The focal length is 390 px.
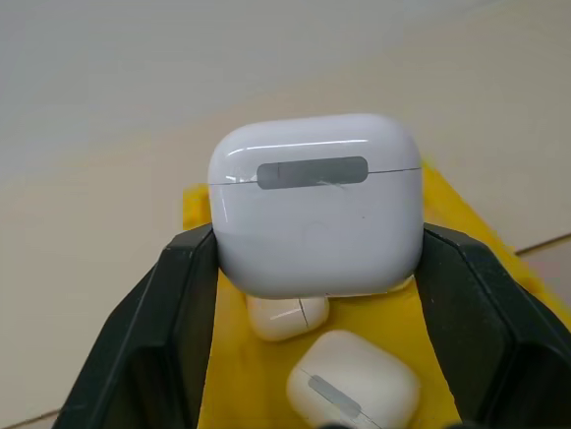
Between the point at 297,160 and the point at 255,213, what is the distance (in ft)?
0.048

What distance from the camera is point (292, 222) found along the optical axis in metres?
0.086

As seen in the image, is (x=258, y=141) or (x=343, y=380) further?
(x=343, y=380)

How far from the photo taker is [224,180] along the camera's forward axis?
3.39 inches

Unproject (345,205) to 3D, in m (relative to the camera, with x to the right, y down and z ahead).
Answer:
(0.013, -0.002, 0.085)

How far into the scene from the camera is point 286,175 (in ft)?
0.279

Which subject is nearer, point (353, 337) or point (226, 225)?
point (226, 225)

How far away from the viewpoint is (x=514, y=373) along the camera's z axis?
6.2 centimetres

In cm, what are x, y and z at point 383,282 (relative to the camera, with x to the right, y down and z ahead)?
(2.2, 1.5, 8.7)

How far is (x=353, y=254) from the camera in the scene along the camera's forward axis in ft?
0.280

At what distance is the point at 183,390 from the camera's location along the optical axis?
6.5cm

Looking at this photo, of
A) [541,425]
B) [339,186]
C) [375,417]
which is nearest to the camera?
[541,425]

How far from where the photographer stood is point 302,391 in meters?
0.153

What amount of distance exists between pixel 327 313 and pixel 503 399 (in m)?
0.124

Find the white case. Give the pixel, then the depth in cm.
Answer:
(314,205), 8.5 cm

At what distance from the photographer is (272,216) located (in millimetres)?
86

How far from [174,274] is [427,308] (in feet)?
0.184
